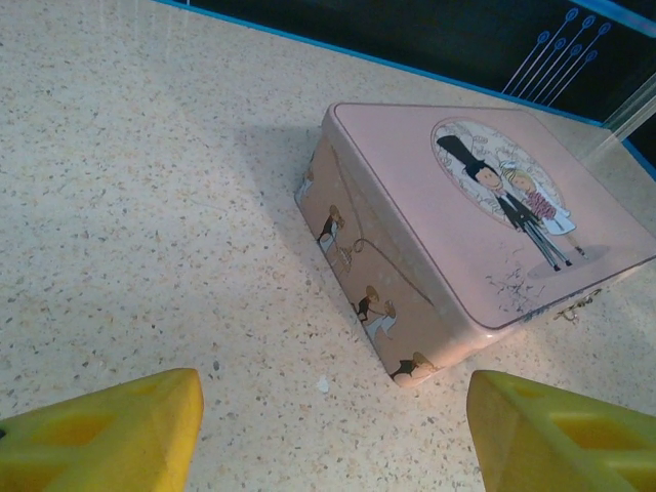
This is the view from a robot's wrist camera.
In the pointing direction, the distance still to close between the jaws and the lid is 171 millimeters.
